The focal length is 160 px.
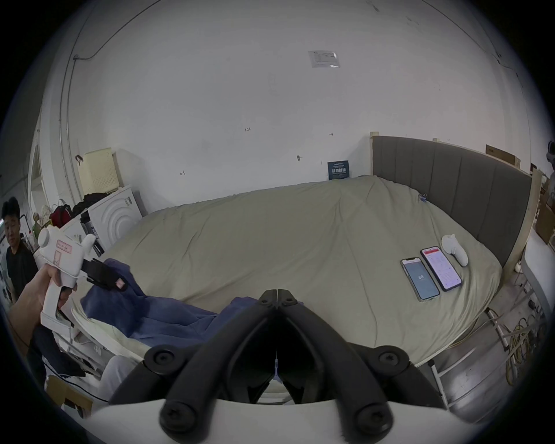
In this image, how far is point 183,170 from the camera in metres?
1.214

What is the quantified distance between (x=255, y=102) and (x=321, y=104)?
48.1cm

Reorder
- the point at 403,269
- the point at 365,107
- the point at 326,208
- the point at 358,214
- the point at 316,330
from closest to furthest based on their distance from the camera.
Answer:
1. the point at 316,330
2. the point at 403,269
3. the point at 358,214
4. the point at 326,208
5. the point at 365,107

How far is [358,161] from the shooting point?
1164 millimetres

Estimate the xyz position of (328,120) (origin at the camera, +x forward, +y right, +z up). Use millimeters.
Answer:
(1035, 376, 756)

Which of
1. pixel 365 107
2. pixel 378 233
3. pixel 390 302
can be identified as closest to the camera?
pixel 390 302

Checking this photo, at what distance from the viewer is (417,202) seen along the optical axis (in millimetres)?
563

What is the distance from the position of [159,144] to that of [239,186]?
850mm

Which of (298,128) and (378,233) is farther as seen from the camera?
(298,128)

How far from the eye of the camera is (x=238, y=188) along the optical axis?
50.74 inches

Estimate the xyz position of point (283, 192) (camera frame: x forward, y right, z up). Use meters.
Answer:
(1.045, 0.035, 0.195)

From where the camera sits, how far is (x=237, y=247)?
1.873 ft

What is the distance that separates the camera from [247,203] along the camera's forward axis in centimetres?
98.3

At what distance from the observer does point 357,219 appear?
1.920 ft

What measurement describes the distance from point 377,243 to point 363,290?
191mm

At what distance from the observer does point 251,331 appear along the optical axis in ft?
0.213

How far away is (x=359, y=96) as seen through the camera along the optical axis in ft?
3.003

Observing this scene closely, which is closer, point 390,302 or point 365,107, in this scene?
point 390,302

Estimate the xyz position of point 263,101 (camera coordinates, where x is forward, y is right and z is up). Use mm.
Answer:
(981, -101, 873)

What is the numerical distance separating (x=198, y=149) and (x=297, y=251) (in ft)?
3.826

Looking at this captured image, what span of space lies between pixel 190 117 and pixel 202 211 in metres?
0.786

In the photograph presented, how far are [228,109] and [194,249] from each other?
1034 mm
